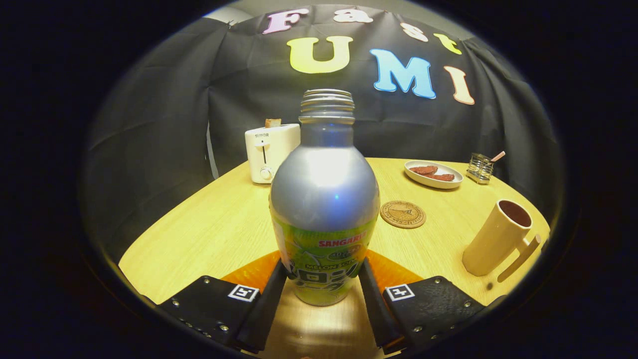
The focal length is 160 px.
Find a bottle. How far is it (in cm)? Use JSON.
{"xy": [324, 187], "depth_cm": 7.2}
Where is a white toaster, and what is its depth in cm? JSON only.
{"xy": [273, 141], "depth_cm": 34.9}
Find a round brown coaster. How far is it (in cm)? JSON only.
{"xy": [401, 213], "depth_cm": 27.5}
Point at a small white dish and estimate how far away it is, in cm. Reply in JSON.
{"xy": [437, 183], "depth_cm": 35.0}
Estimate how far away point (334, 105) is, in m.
0.072
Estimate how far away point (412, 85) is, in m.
0.542
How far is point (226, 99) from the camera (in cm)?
57.5
